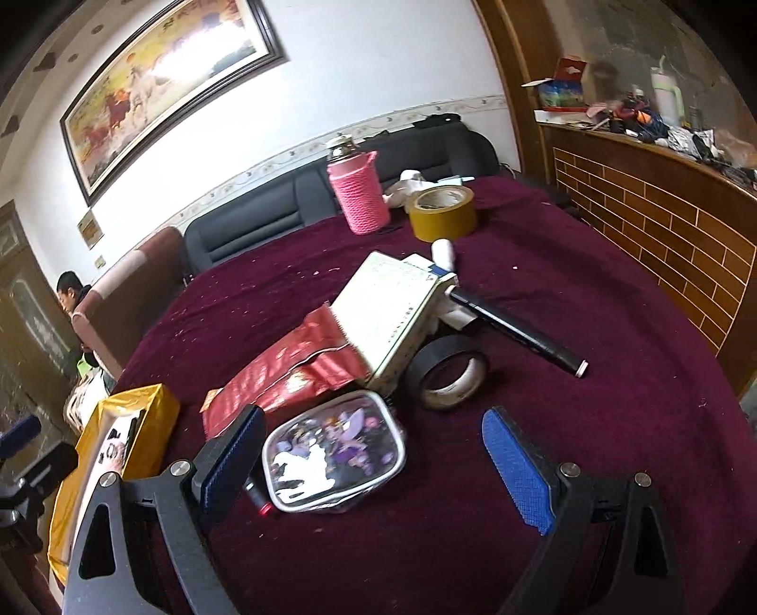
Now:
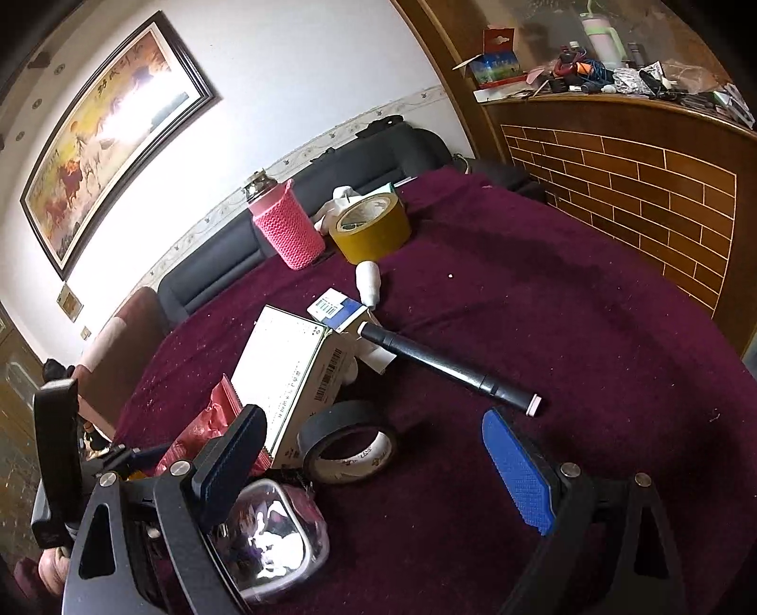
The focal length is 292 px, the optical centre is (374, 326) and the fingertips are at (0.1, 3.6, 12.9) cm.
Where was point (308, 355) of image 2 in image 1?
[421, 296]
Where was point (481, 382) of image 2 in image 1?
[546, 346]
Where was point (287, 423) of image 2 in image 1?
[398, 345]
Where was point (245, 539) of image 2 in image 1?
[332, 444]
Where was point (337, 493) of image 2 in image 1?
[425, 415]
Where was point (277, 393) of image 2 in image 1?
[387, 322]
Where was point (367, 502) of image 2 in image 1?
[450, 427]
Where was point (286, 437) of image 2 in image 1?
[396, 357]
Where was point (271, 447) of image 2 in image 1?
[378, 366]
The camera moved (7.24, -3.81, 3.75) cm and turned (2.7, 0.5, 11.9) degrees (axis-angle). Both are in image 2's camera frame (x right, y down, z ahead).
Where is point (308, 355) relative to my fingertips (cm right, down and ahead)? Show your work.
In image 1: (421, 296)
Lens distortion: small
With the camera's turn undone = (421, 296) rotated by (-2.7, -0.5, -11.9) degrees = (412, 301)
Parallax in x = 412 − 308 = 104 px
Pixels from centre = 412 − 374 = 38 px
Depth = (focal length × move right − pixels from centre × move ahead) / parallax = (292 × 7.24 − 38 × 3.75) / 104 = (2114.08 − 142.5) / 104 = 1971.58 / 104 = 19.0 cm
Right of the camera = (x − centre x) × depth / focal length = (308 − 374) × 19.0 / 292 = -4.3 cm
Down from the camera = (y − centre y) × depth / focal length = (355 − 326) × 19.0 / 292 = 1.9 cm
Offset = (right, down, depth) − fingertips = (-4.3, 1.9, 19.0) − (0.1, 3.6, 12.9) = (-4.4, -1.7, 6.1) cm
Between the fingers? no
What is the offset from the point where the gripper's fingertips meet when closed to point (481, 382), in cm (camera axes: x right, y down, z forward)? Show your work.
In image 1: (546, 346)
Lens distortion: too large to triangulate
Depth by eye ≈ 16.8 cm
Right of the camera ≈ 6.6 cm
Down from the camera ≈ 3.4 cm
Offset = (right, down, depth) − fingertips = (6.6, 3.4, 16.8) − (0.1, 3.6, 12.9) = (6.5, -0.2, 3.9) cm
Between the fingers? no
